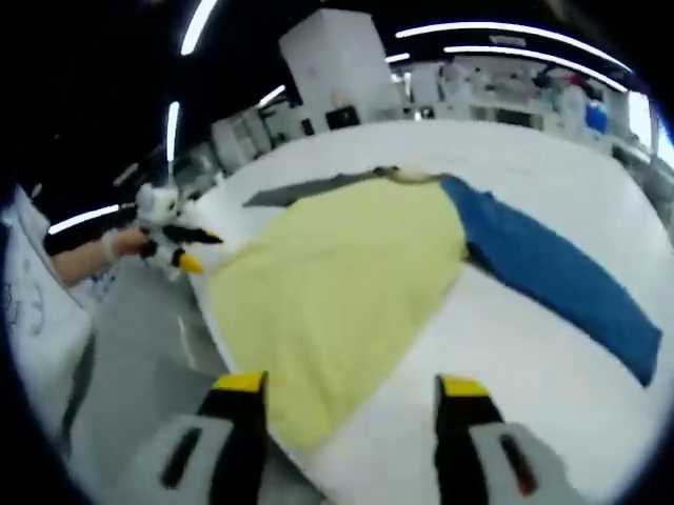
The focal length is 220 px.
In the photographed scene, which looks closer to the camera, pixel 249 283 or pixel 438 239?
pixel 438 239

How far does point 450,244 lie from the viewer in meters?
0.231

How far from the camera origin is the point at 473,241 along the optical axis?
213 mm

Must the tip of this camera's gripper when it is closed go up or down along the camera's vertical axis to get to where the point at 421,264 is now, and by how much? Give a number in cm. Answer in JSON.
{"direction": "up", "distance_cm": 6.2}

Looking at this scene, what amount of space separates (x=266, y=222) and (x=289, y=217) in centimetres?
7.1

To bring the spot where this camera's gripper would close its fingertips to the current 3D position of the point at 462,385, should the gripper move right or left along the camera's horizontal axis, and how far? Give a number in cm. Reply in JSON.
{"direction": "right", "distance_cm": 4.4}

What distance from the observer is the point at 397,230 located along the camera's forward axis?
11.08 inches

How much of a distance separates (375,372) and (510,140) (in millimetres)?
750

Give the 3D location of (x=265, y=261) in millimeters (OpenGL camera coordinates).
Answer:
(-127, 15, -332)

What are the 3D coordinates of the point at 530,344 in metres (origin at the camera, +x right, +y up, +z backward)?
(0.153, -0.061, -0.130)

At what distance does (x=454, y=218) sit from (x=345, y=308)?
18.7 centimetres

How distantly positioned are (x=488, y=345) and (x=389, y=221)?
21.0 centimetres

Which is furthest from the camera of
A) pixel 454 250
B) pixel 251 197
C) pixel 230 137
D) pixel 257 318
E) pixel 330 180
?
pixel 230 137

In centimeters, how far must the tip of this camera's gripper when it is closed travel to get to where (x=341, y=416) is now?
5.9

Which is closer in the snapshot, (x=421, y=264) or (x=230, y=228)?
(x=421, y=264)

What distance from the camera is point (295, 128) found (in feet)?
14.132

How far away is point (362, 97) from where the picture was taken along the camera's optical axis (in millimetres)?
2186

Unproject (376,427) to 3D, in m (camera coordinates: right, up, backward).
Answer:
(0.022, -0.116, -0.133)

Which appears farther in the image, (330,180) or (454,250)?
(330,180)

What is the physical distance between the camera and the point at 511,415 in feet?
0.329

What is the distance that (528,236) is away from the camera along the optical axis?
20.4cm

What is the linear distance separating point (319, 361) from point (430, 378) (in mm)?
95

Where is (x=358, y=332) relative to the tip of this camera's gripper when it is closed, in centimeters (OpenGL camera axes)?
(-0.1, 0.0, -6.7)

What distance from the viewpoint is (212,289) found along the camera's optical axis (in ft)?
1.105

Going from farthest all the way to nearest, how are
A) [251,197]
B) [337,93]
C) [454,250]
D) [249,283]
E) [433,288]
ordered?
[337,93], [251,197], [249,283], [454,250], [433,288]

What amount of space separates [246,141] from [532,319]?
611.2 centimetres

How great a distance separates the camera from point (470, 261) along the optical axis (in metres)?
0.213
